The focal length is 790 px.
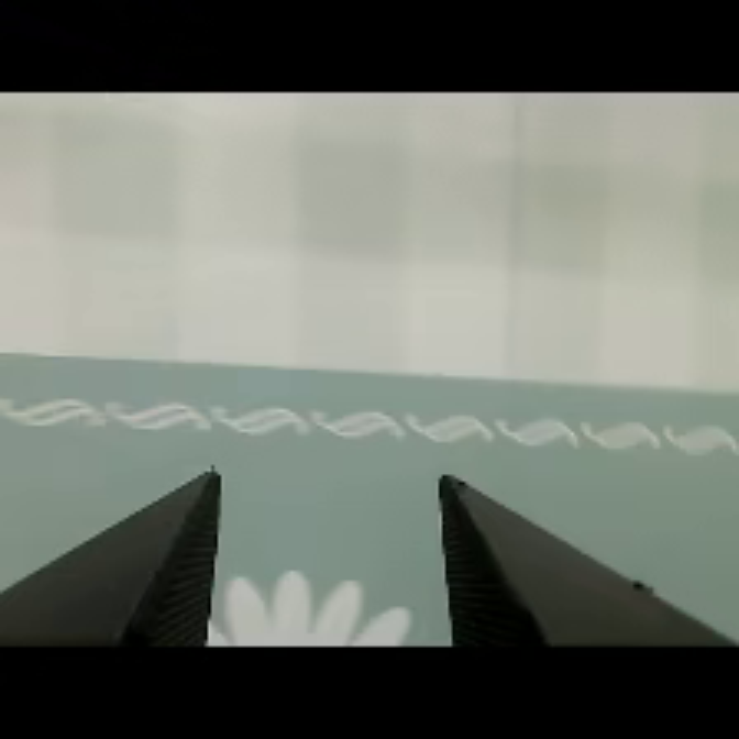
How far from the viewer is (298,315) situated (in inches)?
10.97

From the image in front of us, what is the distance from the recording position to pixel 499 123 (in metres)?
0.29

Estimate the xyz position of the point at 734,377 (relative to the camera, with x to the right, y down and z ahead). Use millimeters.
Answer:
(156, -2, 317)

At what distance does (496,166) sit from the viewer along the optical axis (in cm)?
28.9

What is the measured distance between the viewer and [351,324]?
28.3 centimetres

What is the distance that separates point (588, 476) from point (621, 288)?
0.242 ft

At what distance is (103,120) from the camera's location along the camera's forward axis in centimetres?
25.9

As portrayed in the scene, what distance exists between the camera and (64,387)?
0.26 meters

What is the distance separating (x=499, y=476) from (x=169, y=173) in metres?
0.16

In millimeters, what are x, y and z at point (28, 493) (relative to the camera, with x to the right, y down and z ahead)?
(-106, 37, 264)

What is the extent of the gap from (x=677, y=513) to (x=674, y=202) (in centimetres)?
12.2

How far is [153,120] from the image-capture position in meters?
0.26

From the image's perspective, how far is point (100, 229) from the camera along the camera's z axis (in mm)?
262

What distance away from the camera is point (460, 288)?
0.952 ft

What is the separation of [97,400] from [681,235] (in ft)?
0.74

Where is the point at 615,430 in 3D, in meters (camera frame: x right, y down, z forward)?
(0.105, 0.019, 0.308)

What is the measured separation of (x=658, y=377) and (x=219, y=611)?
189 millimetres

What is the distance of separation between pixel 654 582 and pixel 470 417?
4.12 inches
